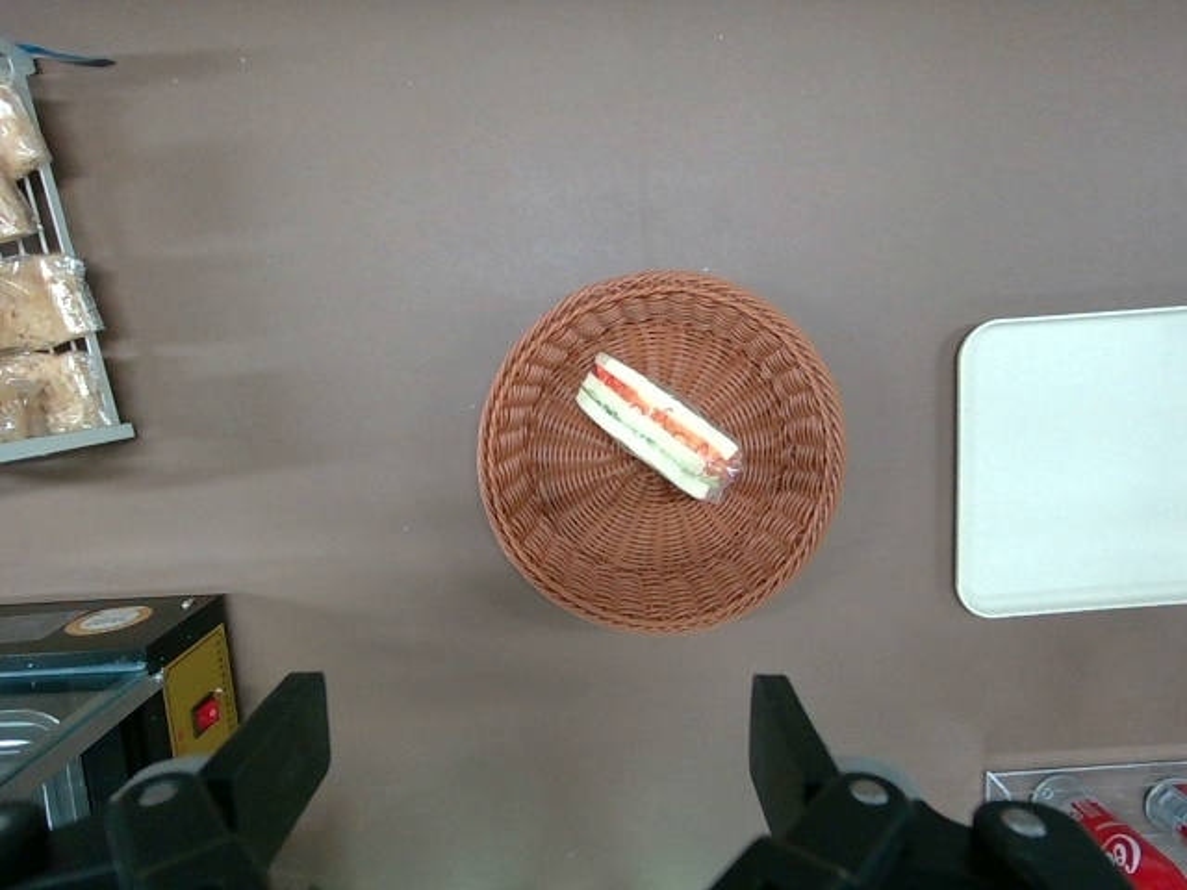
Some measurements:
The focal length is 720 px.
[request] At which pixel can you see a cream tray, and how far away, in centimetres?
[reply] 1074,466, 62.8 cm
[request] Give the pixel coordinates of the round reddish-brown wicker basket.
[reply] 538,499
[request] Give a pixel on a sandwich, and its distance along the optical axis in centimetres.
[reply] 659,431, 52.3 cm
